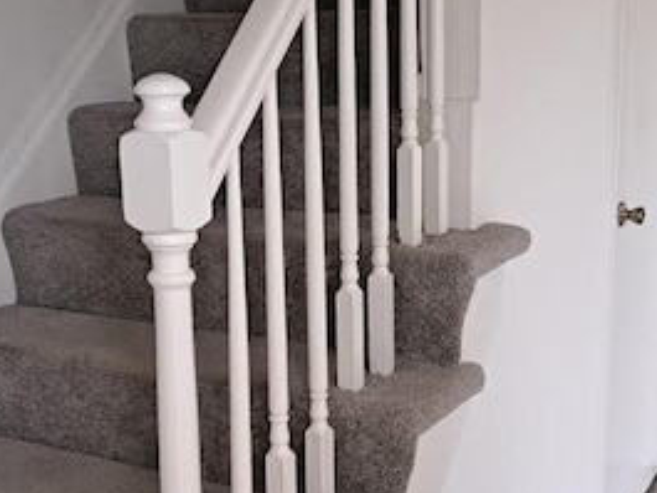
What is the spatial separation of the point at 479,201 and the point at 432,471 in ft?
1.82

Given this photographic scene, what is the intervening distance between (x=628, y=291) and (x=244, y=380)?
211cm

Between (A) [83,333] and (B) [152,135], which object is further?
(A) [83,333]

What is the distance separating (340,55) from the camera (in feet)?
5.92

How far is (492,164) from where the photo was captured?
2272mm

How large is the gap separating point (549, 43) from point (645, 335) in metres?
1.40

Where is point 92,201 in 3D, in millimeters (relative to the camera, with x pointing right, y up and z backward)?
(-567, 106, -2712)

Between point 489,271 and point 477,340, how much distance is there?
6.4 inches

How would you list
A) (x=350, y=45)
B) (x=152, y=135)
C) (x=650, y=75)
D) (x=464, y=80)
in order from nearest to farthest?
(x=152, y=135) → (x=350, y=45) → (x=464, y=80) → (x=650, y=75)

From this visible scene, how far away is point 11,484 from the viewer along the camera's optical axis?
2.13m

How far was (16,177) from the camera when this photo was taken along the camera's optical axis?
266 centimetres

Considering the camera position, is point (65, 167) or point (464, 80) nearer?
point (464, 80)

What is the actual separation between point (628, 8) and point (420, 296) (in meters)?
1.37

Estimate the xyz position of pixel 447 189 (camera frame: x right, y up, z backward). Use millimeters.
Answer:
(229, 108, -2193)

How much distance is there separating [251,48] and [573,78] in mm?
1312

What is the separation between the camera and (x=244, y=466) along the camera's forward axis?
154 centimetres

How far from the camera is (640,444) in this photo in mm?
3636

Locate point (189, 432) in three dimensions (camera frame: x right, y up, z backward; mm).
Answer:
(-180, -242, -1450)

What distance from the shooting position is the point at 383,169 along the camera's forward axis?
1900 millimetres

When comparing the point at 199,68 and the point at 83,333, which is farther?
the point at 199,68

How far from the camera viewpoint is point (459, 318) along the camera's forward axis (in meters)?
2.04

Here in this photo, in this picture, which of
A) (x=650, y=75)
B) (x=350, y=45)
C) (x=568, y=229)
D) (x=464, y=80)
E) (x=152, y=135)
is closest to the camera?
(x=152, y=135)

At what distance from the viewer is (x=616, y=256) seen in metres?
3.18
